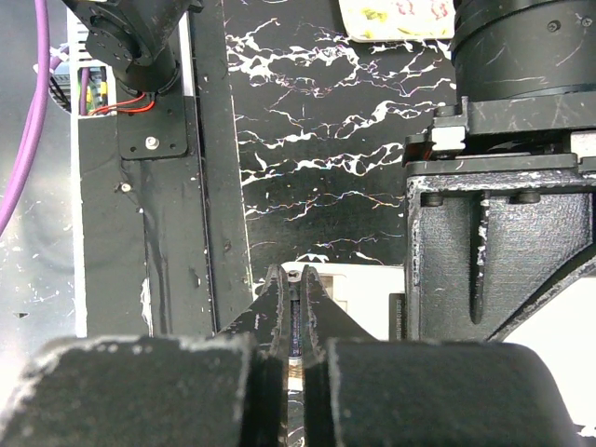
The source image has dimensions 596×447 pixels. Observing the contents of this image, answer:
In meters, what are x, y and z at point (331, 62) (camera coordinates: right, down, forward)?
(0.037, -0.201, 0.443)

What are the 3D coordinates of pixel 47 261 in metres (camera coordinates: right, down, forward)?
(-0.251, 0.033, 0.357)

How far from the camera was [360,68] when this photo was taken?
44.7cm

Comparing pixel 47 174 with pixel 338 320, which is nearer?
pixel 338 320

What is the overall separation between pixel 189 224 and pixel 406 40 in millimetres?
353

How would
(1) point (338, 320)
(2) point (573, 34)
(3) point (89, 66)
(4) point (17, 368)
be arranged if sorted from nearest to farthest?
(1) point (338, 320)
(2) point (573, 34)
(4) point (17, 368)
(3) point (89, 66)

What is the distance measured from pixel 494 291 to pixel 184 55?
0.416 meters

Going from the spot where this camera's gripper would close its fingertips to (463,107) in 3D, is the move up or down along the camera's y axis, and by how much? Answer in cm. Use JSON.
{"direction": "up", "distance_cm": 5.5}

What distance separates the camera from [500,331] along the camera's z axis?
0.416 ft

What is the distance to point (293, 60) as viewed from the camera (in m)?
0.436

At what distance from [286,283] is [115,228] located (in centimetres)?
31.1

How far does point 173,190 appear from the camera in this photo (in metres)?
0.387

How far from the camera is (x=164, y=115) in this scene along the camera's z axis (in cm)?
39.4

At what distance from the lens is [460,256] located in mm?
128

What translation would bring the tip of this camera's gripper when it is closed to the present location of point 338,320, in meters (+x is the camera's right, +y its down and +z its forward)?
(0.011, 0.003, -0.061)

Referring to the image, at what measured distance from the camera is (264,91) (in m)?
0.424

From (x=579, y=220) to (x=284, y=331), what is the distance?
0.349 ft

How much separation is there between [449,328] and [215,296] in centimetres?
29.1

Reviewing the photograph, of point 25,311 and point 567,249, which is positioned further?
point 25,311

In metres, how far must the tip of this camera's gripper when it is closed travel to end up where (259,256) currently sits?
0.244

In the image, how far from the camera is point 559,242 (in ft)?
0.399

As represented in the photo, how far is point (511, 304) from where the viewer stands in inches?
4.98

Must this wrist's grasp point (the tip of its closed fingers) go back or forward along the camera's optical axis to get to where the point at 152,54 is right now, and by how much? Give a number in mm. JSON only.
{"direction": "forward", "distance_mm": 151}

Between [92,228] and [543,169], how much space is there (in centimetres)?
38.4

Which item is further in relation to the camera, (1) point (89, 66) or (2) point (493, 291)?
(1) point (89, 66)

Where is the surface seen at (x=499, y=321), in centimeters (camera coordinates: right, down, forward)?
(7.0, 3.3, 12.8)

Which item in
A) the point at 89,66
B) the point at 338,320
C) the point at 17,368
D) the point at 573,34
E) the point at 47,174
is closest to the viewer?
the point at 338,320
